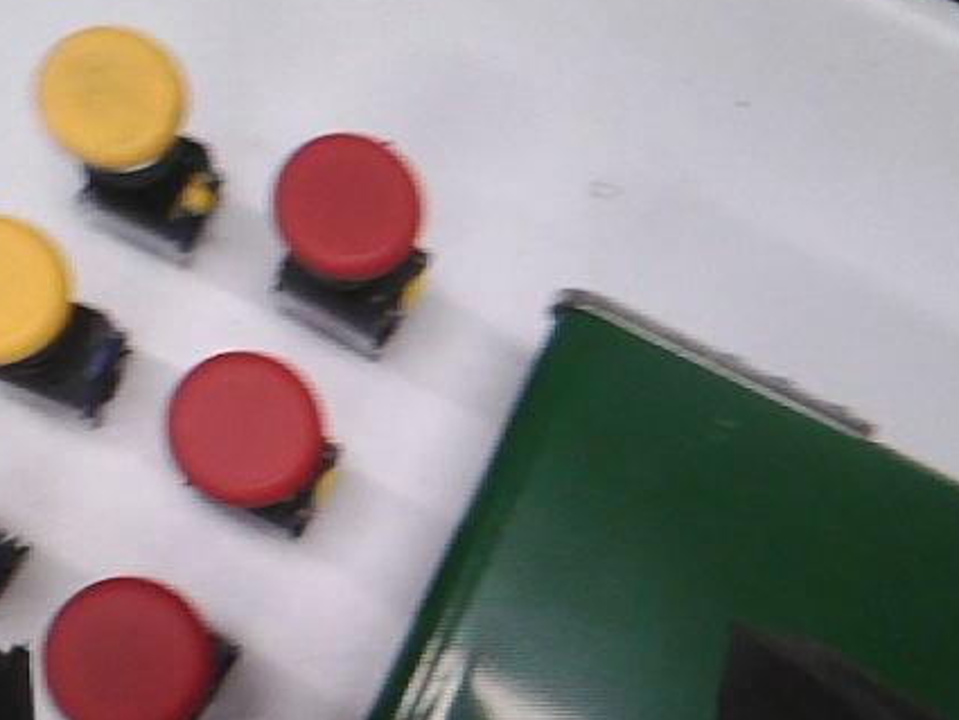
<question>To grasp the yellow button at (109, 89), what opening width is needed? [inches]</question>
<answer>1.4 in</answer>
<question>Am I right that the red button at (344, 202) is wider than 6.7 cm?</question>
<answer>No</answer>
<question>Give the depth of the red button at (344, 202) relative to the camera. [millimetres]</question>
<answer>274 mm</answer>
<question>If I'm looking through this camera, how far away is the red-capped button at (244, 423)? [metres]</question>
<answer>0.262 m</answer>
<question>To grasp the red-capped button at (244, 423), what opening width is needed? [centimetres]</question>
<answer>3.6 cm</answer>
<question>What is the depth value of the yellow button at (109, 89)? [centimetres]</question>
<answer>27.8 cm</answer>
